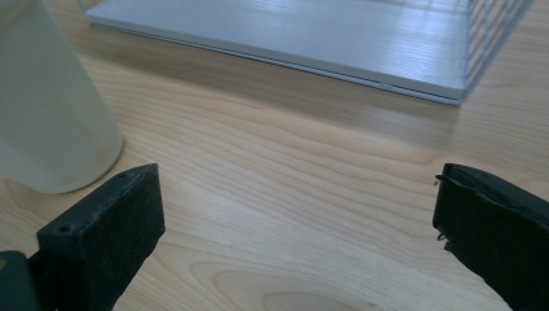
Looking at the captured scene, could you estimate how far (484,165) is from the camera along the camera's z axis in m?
0.200
